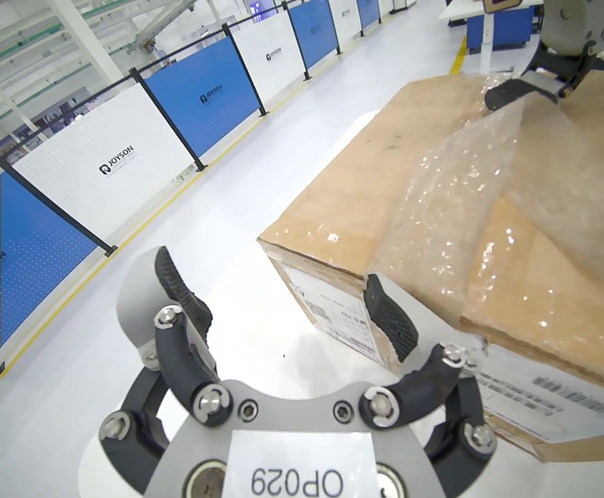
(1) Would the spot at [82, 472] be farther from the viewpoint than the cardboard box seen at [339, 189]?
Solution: Yes
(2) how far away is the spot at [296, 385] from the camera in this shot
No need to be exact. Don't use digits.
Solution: Twenty-five centimetres
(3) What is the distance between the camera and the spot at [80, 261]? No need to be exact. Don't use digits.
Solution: Two hundred eight centimetres
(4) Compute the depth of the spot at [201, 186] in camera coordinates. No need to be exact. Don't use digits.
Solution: Two hundred fifty centimetres
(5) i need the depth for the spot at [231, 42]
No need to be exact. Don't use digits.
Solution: Two hundred seventy-two centimetres
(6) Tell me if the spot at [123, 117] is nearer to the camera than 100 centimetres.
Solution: No
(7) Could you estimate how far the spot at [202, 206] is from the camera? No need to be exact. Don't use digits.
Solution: Two hundred sixteen centimetres
